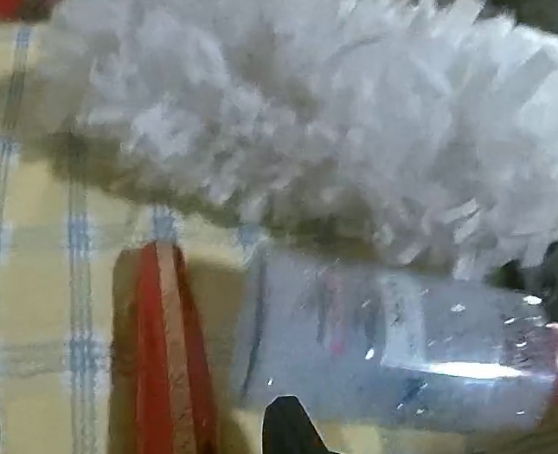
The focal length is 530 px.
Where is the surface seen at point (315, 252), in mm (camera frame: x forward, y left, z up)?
(187, -13, -9)

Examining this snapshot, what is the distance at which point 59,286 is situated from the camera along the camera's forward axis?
15.0 centimetres

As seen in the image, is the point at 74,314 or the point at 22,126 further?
the point at 22,126

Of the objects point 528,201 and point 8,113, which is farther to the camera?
point 8,113

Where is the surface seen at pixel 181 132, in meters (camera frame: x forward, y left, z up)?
(0.157, 0.028, 0.028)

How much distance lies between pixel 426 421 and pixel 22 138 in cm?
17.6

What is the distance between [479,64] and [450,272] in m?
0.067

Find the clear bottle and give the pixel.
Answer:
[385, 354]

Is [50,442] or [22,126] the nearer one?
[50,442]

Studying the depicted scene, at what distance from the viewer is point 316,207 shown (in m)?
0.168

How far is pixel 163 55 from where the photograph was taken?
5.95 inches

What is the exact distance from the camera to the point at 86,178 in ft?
0.601

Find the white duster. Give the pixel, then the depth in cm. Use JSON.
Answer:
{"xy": [307, 103], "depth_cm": 15.6}

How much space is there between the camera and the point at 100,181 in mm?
184

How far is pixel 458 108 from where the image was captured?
0.157 meters

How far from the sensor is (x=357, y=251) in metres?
0.189

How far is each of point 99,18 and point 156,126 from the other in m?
0.041

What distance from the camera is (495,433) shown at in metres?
0.154
